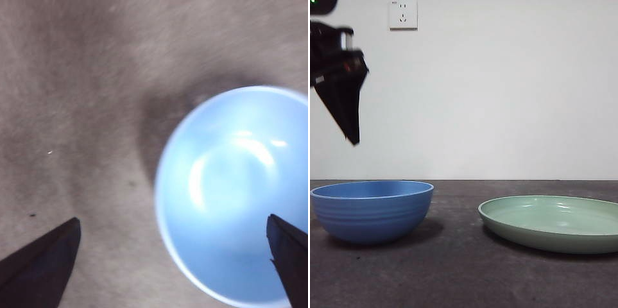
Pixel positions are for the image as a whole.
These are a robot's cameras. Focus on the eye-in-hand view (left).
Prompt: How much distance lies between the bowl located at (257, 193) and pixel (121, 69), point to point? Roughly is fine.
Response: ~14 centimeters

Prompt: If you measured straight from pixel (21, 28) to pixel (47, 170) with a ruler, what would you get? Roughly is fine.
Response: ~10 centimeters

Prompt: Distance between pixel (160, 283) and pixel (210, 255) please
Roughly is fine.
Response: ~5 centimeters

